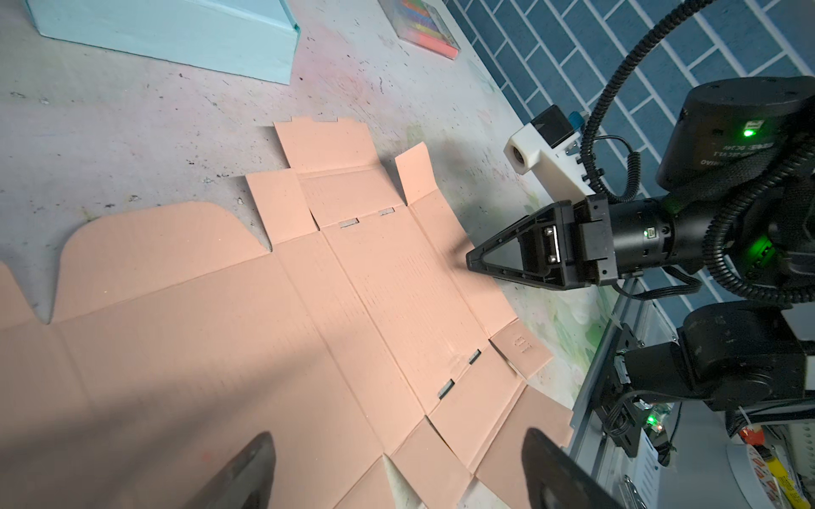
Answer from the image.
What 3D move, in the hand's own frame, puts the fingertips on the light blue box at (230, 36)?

left 4.7 inches; up 5.6 inches; forward 8.0 inches

